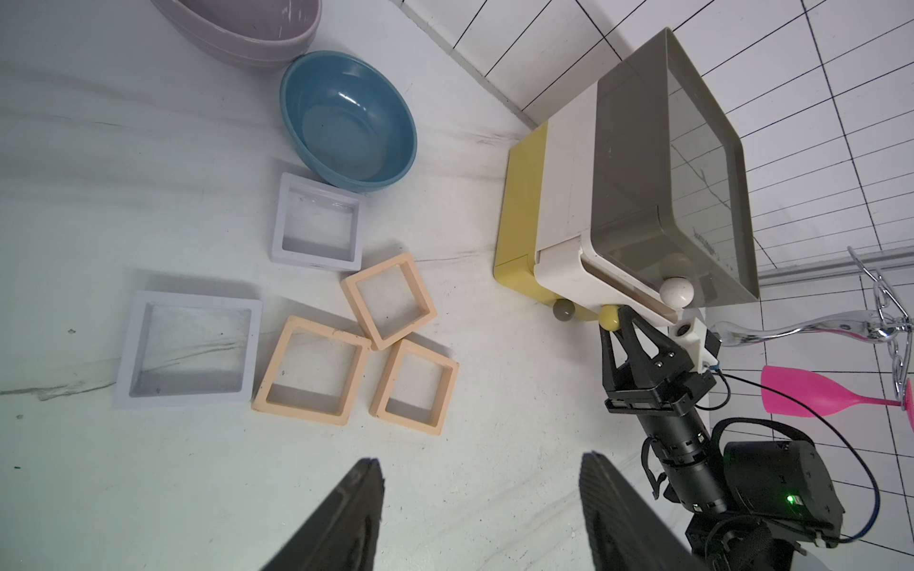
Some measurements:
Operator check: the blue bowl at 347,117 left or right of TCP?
left
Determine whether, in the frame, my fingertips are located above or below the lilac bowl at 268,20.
In the frame, the fingertips are below the lilac bowl at 268,20.
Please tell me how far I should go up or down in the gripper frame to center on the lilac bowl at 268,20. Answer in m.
The gripper should go 0.157 m up.
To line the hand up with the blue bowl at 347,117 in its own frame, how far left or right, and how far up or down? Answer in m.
Move 0.122 m left and 0.085 m up.
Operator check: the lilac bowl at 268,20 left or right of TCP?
left
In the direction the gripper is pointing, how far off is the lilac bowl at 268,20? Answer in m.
0.289 m.
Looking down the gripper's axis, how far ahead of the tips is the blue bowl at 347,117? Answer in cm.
About 29.3 cm, forward only.
